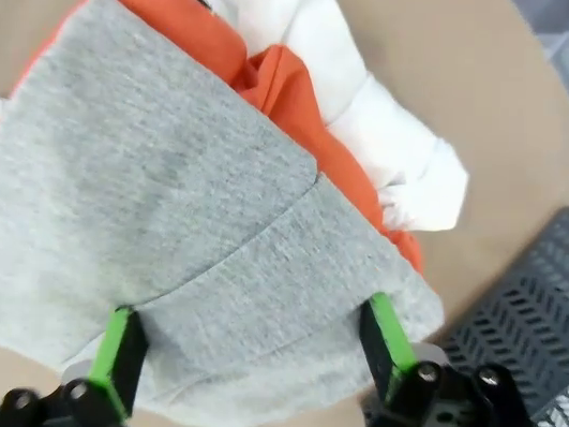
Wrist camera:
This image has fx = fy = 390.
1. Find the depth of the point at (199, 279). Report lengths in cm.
12.1 centimetres
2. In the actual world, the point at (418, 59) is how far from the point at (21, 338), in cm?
25.9 centimetres
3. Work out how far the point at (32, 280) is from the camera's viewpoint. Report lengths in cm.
11.9 centimetres
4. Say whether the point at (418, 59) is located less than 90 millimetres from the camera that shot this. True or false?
false
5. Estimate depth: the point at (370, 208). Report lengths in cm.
15.6 centimetres
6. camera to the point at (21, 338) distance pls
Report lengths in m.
0.140 metres
